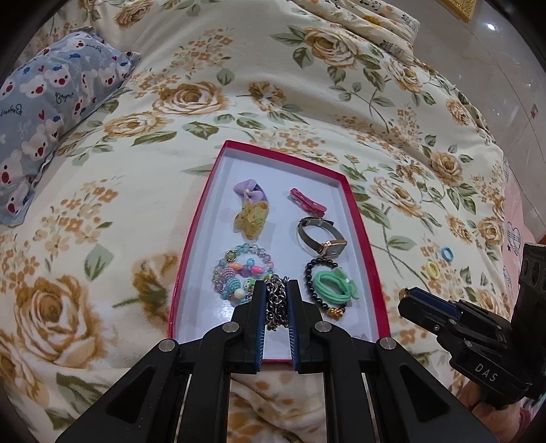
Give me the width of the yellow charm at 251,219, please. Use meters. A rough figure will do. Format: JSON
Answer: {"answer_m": 0.03}
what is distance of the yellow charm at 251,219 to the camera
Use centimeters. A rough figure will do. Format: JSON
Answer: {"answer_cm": 23}
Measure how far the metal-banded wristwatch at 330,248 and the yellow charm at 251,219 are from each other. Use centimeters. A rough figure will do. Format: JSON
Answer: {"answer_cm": 10}
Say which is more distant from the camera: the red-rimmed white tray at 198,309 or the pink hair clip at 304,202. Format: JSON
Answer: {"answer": "pink hair clip"}
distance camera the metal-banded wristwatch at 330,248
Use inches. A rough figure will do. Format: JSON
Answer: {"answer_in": 10}
